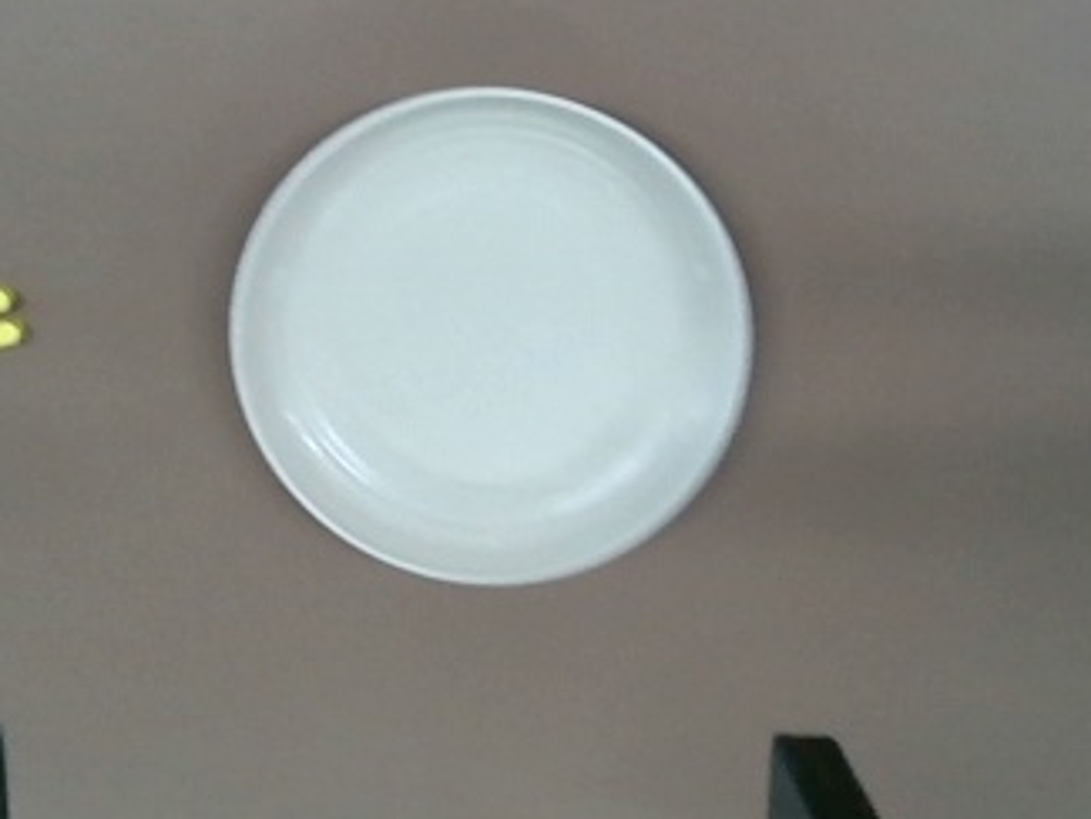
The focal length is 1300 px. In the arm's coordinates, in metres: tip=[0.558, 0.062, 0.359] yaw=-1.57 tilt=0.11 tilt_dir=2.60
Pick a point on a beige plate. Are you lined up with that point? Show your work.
Beige plate: pixel (491, 337)
Where the gripper would land: (501, 249)
Error right in the image ≈ -0.005 m
Error up in the image ≈ -0.036 m
Image right, in the arm's axes = (cos(yaw), sin(yaw)) = (cos(-1.57), sin(-1.57)) = (0.001, -1.000)
Image up, in the arm's axes = (-sin(yaw), cos(yaw)) = (1.000, 0.001)
Move = error right · image right + error up · image up = -0.005 · (0.001, -1.000) + (-0.036) · (1.000, 0.001) = (-0.036, 0.005) m
New position = tip + move = (0.558, 0.062) + (-0.036, 0.005) = (0.522, 0.067) m
Distance to move = √((-0.036)² + 0.005²) = 0.036 m
Lined up (within 0.02 m)? 0.036 ≥ 0.02, so no
